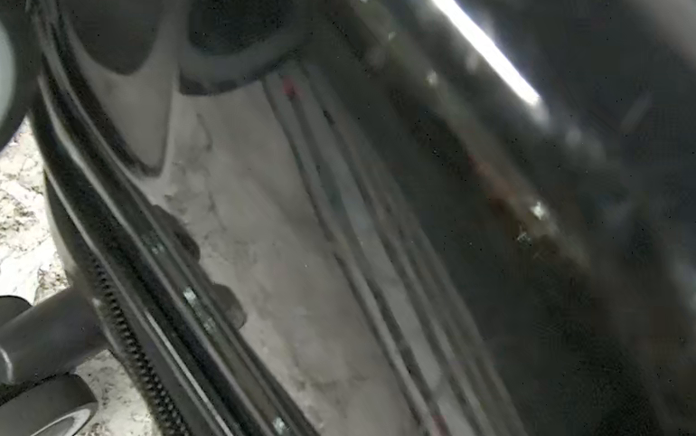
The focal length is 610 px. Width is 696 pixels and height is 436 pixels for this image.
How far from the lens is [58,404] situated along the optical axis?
22.1 centimetres

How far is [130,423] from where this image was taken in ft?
0.92

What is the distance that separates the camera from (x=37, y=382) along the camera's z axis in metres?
0.22

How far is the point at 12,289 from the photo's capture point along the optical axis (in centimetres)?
29.4
